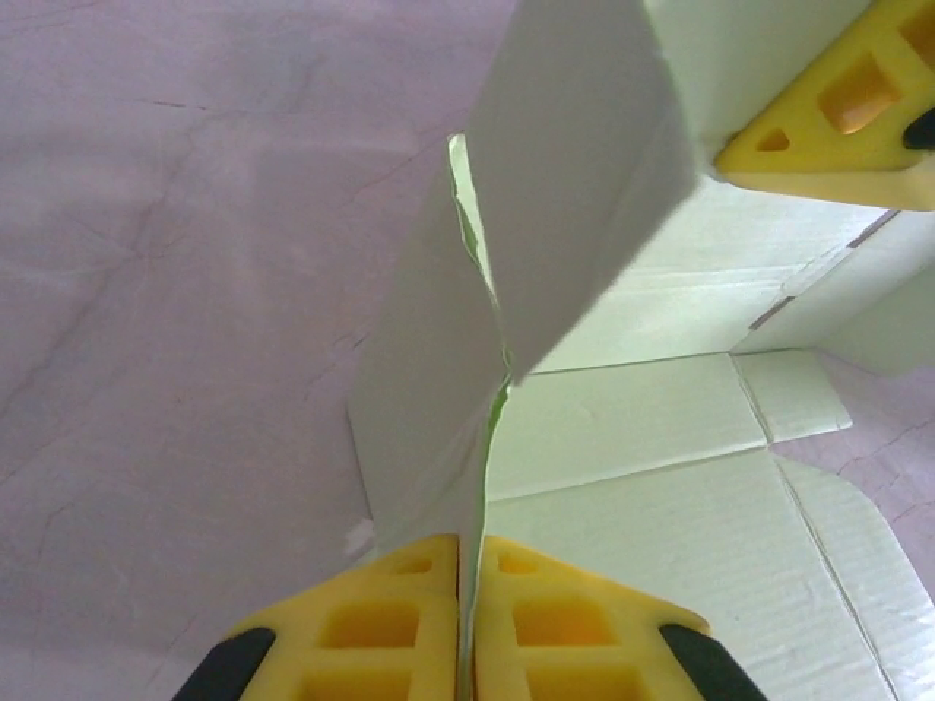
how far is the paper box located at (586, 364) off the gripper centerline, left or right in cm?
Close to 4.3 cm right.
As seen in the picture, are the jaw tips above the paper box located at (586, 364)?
No.
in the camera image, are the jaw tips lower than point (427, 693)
No.
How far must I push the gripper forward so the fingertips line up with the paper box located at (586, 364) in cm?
Roughly 10.5 cm ahead of the tips.
